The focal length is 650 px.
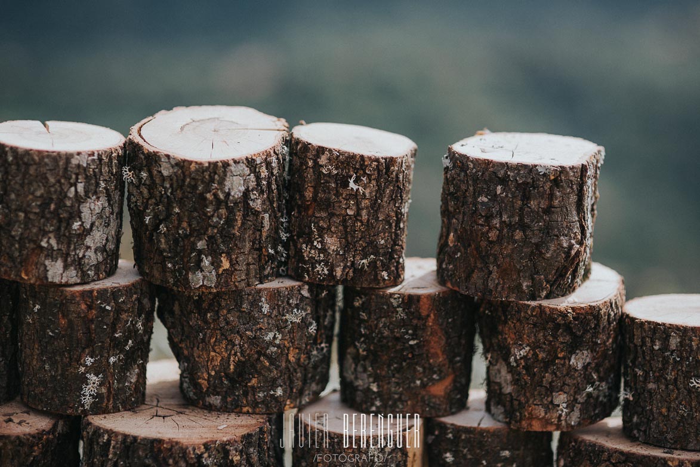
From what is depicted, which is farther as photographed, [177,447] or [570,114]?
[570,114]

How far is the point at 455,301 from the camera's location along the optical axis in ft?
7.97

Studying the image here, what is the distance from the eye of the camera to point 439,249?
2.43m

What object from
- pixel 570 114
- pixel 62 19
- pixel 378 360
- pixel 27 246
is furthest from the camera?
pixel 570 114

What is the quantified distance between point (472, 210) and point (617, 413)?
1734 mm

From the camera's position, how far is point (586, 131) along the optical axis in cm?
589

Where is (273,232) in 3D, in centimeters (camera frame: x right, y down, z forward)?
(-26, -1, 222)

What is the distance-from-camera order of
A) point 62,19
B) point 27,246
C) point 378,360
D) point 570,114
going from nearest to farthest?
point 27,246, point 378,360, point 62,19, point 570,114

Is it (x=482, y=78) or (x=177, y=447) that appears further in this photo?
(x=482, y=78)

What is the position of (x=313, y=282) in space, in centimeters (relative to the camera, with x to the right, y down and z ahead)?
(-13, 18, 233)

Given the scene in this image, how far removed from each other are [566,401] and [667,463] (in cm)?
38

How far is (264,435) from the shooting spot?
2305 mm

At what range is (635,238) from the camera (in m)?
5.83

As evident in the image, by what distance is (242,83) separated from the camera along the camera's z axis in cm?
591

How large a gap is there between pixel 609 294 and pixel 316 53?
4.38 meters

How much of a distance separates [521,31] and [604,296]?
164 inches

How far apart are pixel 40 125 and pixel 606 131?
4.97 m

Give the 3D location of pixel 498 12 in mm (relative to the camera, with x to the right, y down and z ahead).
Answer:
(1363, -2023, 5984)

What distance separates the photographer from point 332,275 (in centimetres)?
229

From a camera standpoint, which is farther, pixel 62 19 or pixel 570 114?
pixel 570 114

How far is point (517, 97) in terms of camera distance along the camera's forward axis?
6.01m

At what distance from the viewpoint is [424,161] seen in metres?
6.13

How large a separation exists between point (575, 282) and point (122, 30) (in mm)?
4372
